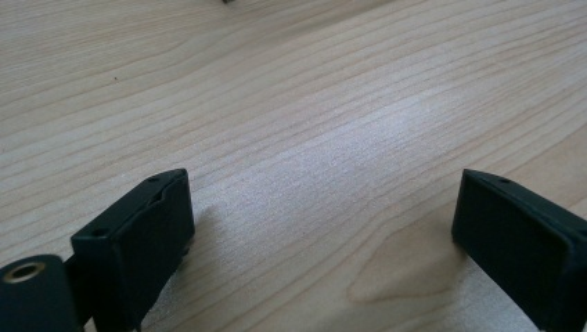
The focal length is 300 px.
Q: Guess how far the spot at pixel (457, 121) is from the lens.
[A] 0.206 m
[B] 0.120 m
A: [B] 0.120 m
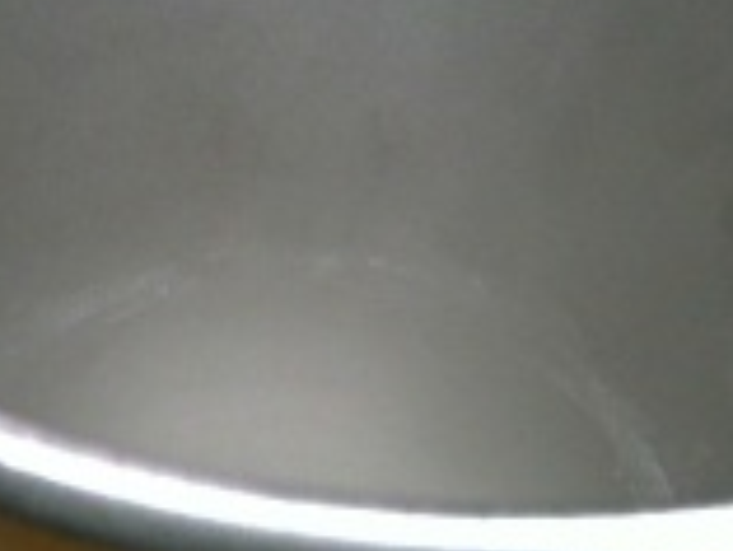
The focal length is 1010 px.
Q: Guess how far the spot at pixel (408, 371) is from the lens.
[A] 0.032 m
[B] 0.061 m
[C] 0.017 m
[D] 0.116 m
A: [D] 0.116 m
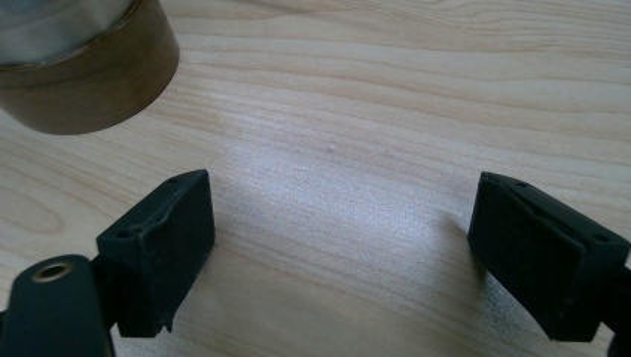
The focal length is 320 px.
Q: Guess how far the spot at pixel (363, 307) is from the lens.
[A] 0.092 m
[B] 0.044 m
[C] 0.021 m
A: [A] 0.092 m
